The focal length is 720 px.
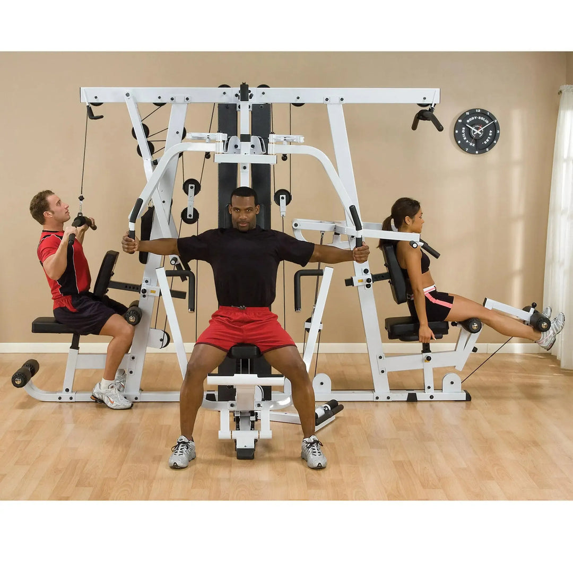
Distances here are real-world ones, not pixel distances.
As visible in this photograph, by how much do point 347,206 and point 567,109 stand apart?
2.06 m

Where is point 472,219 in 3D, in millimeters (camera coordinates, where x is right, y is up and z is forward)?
(1242, 447, 4793)

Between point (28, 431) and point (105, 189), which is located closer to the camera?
point (28, 431)

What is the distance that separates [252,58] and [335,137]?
123 centimetres

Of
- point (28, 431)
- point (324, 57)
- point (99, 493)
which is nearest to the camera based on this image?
point (99, 493)

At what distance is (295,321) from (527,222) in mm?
1687

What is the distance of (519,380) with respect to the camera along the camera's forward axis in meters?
4.29

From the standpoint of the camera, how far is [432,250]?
369 centimetres

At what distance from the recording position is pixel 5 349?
16.0 ft

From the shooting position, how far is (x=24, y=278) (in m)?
4.81

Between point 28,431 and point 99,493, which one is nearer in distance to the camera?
point 99,493

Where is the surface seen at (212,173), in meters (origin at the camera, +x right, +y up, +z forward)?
(-0.49, 0.74, 4.73)

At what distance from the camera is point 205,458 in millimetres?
3143

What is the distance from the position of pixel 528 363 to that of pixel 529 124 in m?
1.56

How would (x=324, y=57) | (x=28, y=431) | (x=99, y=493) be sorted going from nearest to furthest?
(x=99, y=493)
(x=28, y=431)
(x=324, y=57)

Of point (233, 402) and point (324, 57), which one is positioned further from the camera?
point (324, 57)

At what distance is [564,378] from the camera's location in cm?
432

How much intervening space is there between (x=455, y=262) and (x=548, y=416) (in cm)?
144

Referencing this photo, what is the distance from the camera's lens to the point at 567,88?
177 inches

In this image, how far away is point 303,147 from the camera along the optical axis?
3322 millimetres

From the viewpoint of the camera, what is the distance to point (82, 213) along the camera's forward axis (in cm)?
473

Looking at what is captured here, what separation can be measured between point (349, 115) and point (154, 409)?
2261mm

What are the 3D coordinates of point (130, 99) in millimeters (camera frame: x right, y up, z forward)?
(-785, 940, 3617)
